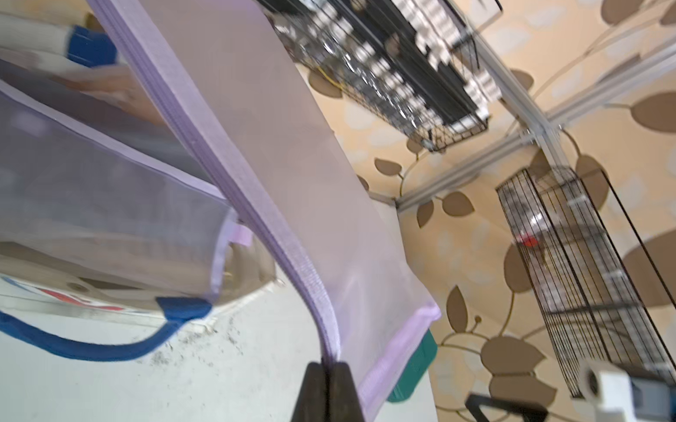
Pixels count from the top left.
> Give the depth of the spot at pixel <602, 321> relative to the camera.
Close to 520 mm.
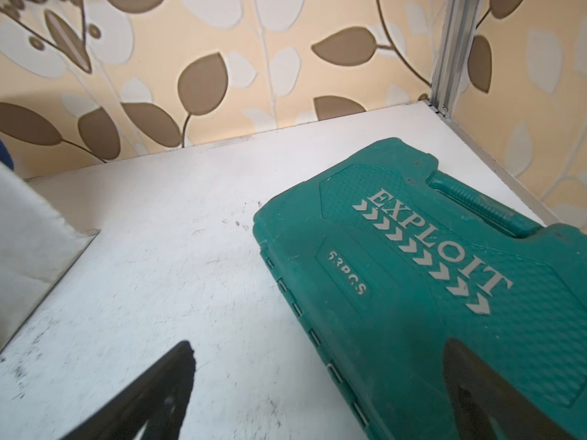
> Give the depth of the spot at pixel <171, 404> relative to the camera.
Close to 89 mm.
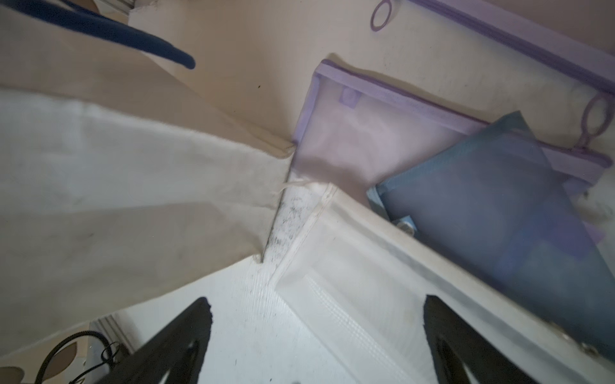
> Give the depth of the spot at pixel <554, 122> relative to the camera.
Close to 145 mm.
